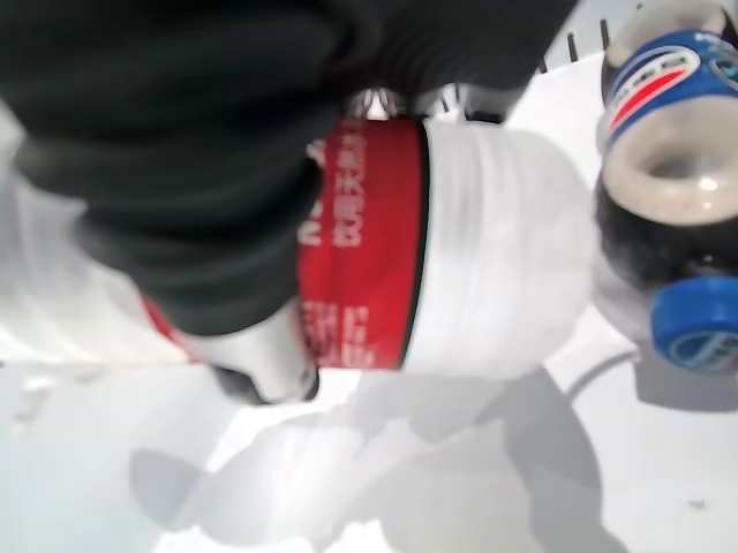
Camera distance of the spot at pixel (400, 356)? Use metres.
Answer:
0.087 metres
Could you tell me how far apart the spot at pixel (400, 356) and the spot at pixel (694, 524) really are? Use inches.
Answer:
5.6 inches
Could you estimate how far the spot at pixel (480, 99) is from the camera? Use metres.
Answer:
0.087 metres
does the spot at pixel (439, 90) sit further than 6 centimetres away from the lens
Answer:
yes
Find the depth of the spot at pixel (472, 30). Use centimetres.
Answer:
6.3 centimetres
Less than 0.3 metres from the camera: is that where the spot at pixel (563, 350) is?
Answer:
yes
